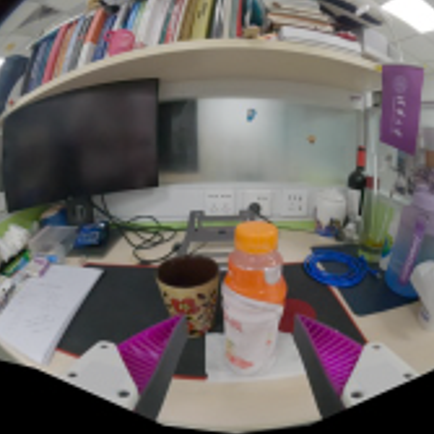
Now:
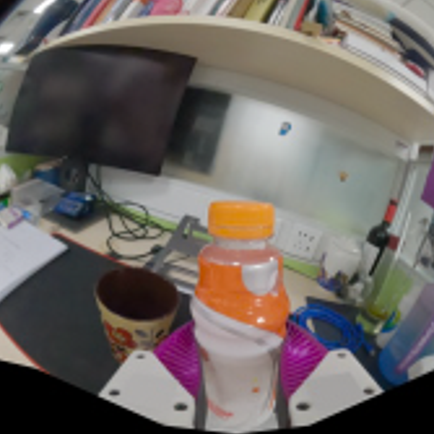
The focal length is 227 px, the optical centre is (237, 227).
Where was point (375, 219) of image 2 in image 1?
[350, 167]
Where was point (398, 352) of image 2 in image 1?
[398, 267]
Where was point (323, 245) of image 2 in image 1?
[312, 201]
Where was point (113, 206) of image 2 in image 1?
[124, 225]
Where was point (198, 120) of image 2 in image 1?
[176, 130]
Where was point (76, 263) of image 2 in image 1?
[117, 279]
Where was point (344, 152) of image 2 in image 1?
[306, 118]
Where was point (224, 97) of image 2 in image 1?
[191, 103]
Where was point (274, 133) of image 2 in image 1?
[242, 122]
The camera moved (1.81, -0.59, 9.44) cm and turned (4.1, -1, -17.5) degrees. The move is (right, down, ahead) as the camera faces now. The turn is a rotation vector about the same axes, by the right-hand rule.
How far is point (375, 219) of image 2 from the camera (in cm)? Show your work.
Match in image 1: (350, 167)
Lens distortion: too large to triangulate
Depth ≈ 59.1 cm
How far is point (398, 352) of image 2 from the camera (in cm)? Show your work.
Match in image 1: (398, 267)
Lens distortion: too large to triangulate
Depth ≈ 25.6 cm
